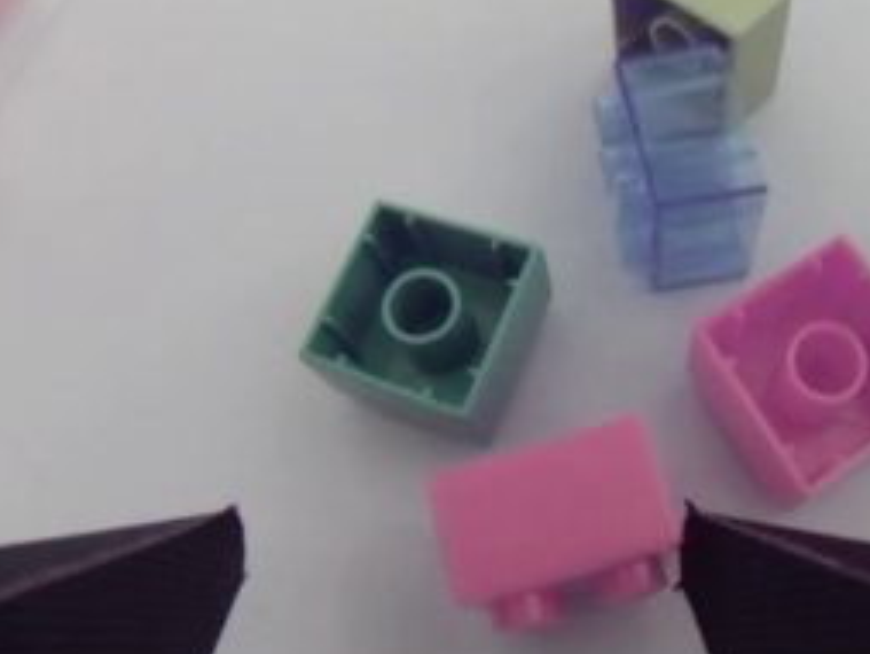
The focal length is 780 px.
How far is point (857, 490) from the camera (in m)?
0.121
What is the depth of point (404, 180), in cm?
16.3
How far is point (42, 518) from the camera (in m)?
0.151
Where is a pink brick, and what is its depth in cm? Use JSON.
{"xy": [555, 514], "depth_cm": 10.1}
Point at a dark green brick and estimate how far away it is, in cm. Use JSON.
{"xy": [428, 314], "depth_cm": 13.6}
